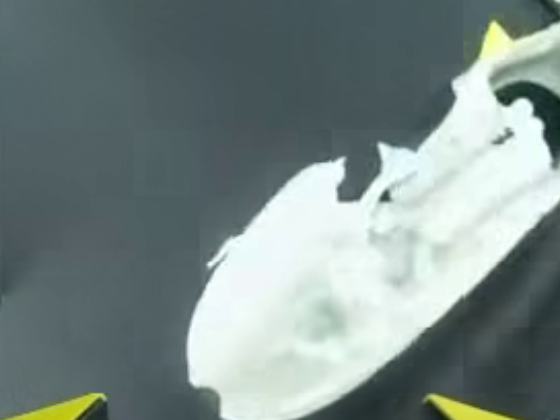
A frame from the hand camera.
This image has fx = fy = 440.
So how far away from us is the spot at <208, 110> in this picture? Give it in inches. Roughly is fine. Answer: Approximately 11 inches.
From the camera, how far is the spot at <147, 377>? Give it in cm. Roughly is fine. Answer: Approximately 24 centimeters.
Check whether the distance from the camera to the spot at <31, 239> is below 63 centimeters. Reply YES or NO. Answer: YES
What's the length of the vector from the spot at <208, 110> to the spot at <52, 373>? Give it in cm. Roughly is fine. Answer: Just about 20 centimeters.
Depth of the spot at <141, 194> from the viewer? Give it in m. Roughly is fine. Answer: I'd say 0.26 meters.
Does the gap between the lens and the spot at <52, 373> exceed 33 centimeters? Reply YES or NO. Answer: NO
